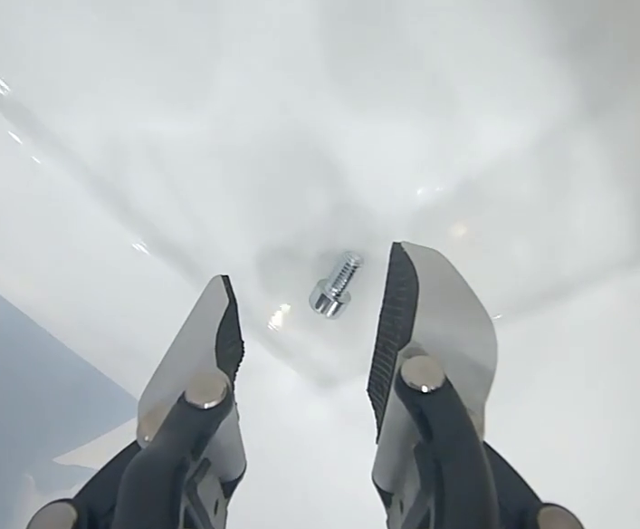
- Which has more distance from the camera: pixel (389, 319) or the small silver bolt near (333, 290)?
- The small silver bolt near (333, 290) lies farther out.
